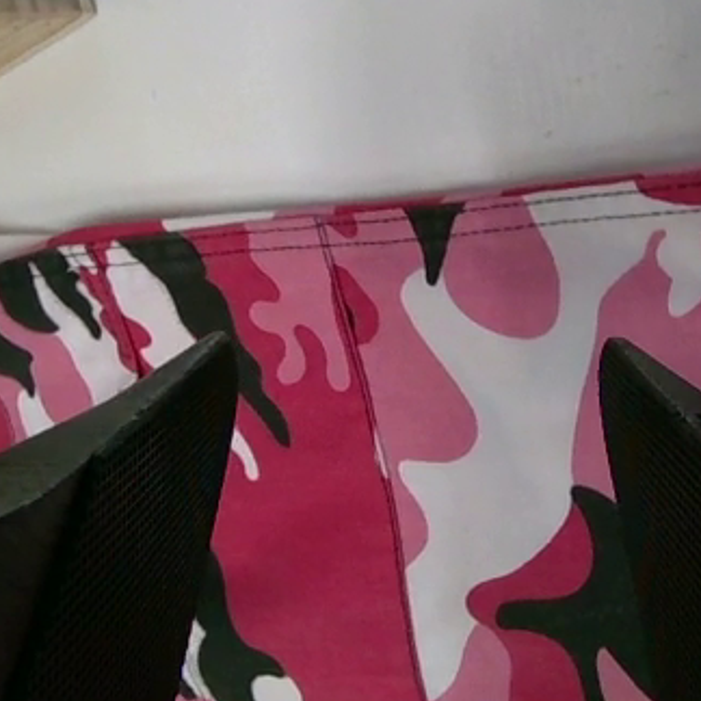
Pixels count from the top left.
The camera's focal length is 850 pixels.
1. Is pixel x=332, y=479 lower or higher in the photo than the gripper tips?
lower
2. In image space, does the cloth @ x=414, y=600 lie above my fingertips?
no
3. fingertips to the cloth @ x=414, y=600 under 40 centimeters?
yes
